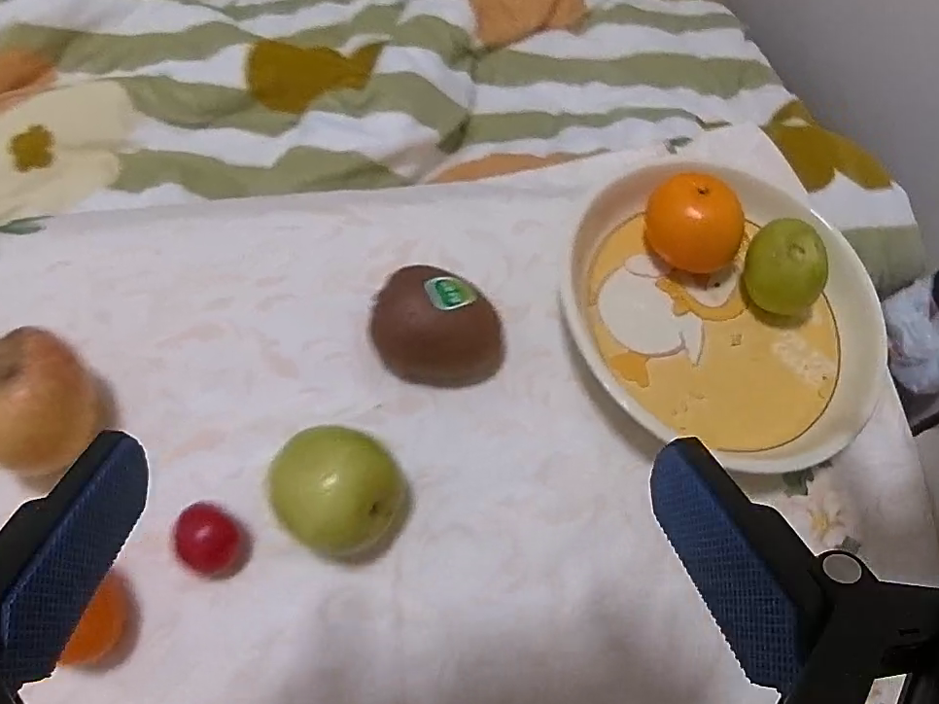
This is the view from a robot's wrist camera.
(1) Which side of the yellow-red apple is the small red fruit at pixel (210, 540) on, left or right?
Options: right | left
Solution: right
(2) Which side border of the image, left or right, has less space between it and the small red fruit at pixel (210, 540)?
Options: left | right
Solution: left
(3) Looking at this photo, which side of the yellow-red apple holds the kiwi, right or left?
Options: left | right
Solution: right
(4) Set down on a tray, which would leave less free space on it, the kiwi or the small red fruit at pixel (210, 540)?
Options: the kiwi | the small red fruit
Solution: the kiwi
